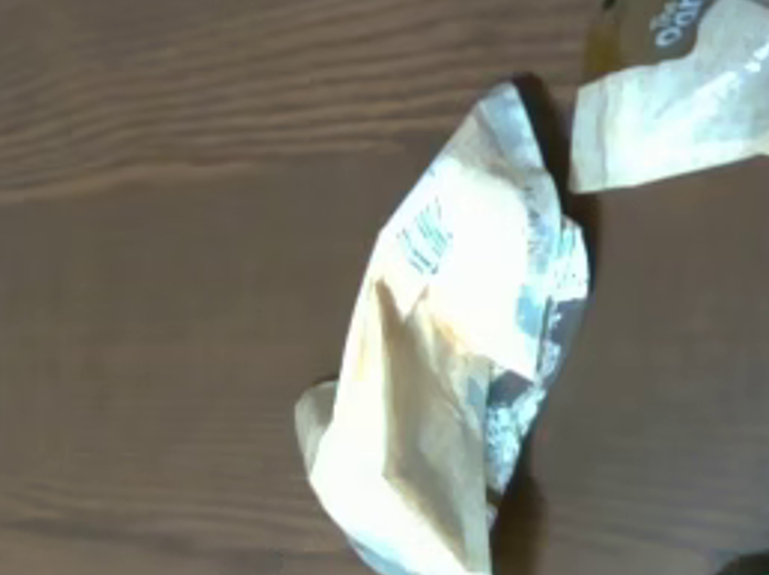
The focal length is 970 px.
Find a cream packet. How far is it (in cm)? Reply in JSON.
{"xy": [469, 308], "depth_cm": 39.2}
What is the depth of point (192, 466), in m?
0.50
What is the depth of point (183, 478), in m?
0.50
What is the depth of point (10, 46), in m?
0.57
